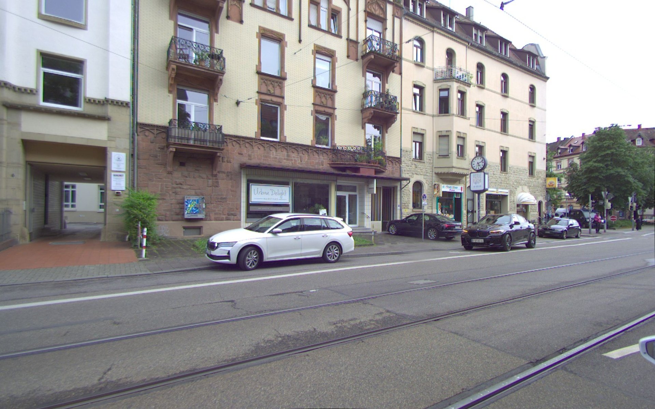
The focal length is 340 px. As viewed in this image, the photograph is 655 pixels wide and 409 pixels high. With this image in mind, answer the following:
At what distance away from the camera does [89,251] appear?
419 inches

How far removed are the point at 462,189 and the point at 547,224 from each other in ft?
21.2

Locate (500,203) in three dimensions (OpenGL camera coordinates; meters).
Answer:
(16.20, 0.31, -31.83)

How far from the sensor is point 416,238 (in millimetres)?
17969

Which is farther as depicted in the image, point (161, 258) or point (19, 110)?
point (19, 110)

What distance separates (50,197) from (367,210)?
63.2ft

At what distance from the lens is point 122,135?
14487 mm

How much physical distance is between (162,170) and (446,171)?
19.5 meters

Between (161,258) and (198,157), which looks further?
(198,157)

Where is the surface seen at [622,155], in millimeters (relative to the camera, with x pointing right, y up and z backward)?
(37785, 6413, -43389)

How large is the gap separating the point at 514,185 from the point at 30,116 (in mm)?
35294

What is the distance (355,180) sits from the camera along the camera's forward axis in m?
22.5

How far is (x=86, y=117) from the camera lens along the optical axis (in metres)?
13.8

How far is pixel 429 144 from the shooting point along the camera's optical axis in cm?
2565

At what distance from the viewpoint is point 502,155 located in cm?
3169

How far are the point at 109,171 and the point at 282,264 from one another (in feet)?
32.0

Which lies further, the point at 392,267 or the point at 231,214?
the point at 231,214

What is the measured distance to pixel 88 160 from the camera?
14.6 metres

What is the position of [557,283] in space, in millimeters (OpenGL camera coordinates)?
(4788, -1552, -7067)

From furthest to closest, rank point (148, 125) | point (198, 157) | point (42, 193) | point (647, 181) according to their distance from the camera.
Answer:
1. point (647, 181)
2. point (42, 193)
3. point (198, 157)
4. point (148, 125)

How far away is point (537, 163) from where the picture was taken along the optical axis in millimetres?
34932

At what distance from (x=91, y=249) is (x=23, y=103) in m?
6.49

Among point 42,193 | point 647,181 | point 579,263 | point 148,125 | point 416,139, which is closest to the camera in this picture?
point 579,263
